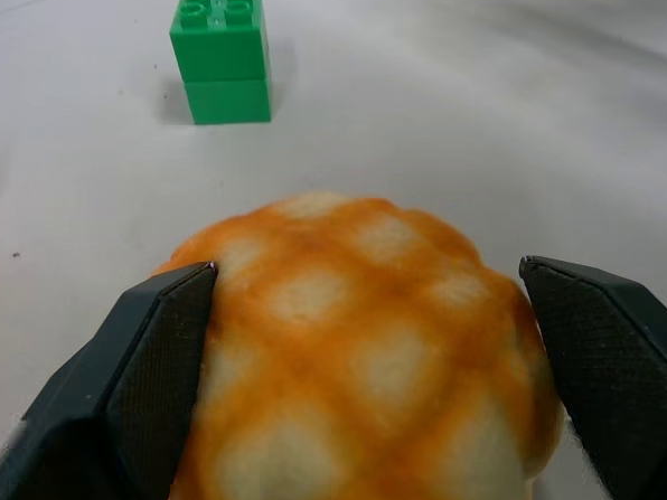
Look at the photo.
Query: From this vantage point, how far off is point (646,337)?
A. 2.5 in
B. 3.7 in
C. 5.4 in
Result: A. 2.5 in
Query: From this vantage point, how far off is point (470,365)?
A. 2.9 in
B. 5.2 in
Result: A. 2.9 in
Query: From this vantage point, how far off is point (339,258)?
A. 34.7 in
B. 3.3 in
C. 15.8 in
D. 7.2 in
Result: B. 3.3 in
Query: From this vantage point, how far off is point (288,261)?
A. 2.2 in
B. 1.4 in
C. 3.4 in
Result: C. 3.4 in
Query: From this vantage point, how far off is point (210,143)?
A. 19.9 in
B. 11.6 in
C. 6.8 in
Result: C. 6.8 in
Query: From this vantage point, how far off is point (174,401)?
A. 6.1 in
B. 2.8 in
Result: B. 2.8 in
